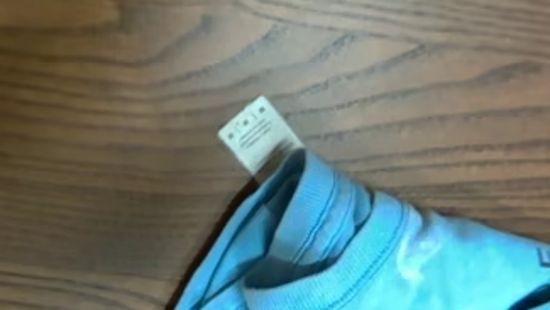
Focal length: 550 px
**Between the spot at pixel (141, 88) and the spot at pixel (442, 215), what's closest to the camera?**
The spot at pixel (141, 88)

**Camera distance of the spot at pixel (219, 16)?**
9.2in

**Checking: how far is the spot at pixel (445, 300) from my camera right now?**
9.6in

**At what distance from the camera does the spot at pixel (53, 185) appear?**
9.2in

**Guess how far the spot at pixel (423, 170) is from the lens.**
10.3in

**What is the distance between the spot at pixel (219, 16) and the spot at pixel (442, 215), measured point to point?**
5.4in

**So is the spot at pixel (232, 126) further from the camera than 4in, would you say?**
Yes

